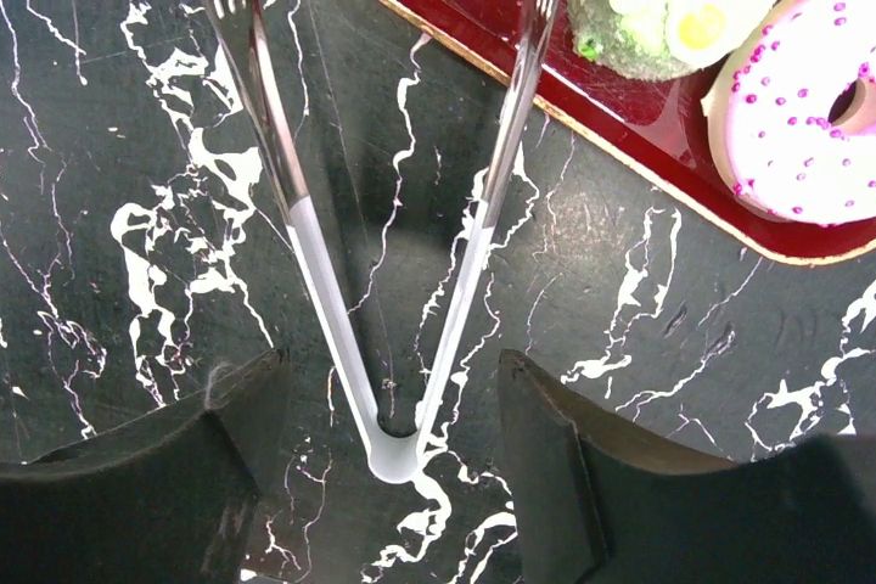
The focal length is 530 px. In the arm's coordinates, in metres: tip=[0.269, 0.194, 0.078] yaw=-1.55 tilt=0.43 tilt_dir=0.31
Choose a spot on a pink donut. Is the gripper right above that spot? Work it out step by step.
Pink donut: pixel (820, 170)
Going straight down, the gripper lands at: (417, 268)
Error right in the picture ≈ 0.116 m
Error up in the picture ≈ 0.050 m
Picture right, in the arm's axes = (cos(yaw), sin(yaw)) = (cos(-1.55), sin(-1.55)) = (0.021, -1.000)
Picture up, in the arm's axes = (-sin(yaw), cos(yaw)) = (1.000, 0.021)
Move = error right × picture right + error up × picture up = 0.116 × (0.021, -1.000) + 0.050 × (1.000, 0.021) = (0.052, -0.115) m
Goal = tip + move = (0.269, 0.194) + (0.052, -0.115) = (0.321, 0.079) m
Distance to move = √(0.052² + (-0.115)²) = 0.126 m
Lined up (within 0.02 m)? 0.126 ≥ 0.02, so no
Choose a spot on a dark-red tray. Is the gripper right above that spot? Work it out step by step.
Dark-red tray: pixel (638, 118)
Going straight down, the gripper lands at: (417, 268)
Error right in the picture ≈ 0.073 m
Error up in the picture ≈ 0.058 m
Picture right, in the arm's axes = (cos(yaw), sin(yaw)) = (cos(-1.55), sin(-1.55)) = (0.021, -1.000)
Picture up, in the arm's axes = (-sin(yaw), cos(yaw)) = (1.000, 0.021)
Move = error right × picture right + error up × picture up = 0.073 × (0.021, -1.000) + 0.058 × (1.000, 0.021) = (0.060, -0.072) m
Goal = tip + move = (0.269, 0.194) + (0.060, -0.072) = (0.329, 0.122) m
Distance to move = √(0.060² + (-0.072)²) = 0.094 m
Lined up (within 0.02 m)? 0.094 ≥ 0.02, so no
